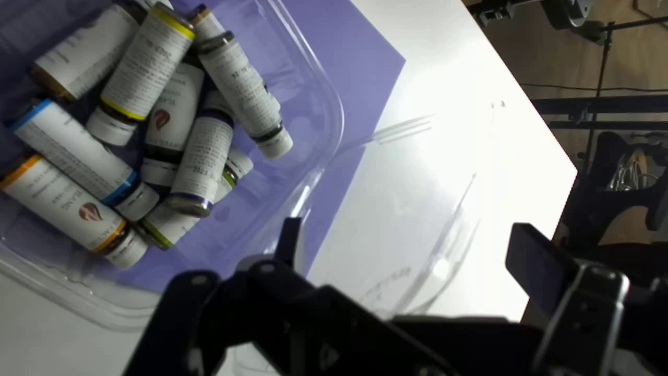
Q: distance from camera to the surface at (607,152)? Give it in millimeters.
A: 1757 millimeters
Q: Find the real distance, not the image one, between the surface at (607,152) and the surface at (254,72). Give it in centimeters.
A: 200.5 centimeters
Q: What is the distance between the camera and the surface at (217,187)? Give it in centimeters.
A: 22.5 centimeters
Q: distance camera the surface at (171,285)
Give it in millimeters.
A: 105 millimeters
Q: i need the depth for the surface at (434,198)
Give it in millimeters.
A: 410 millimeters
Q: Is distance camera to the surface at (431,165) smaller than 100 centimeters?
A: yes
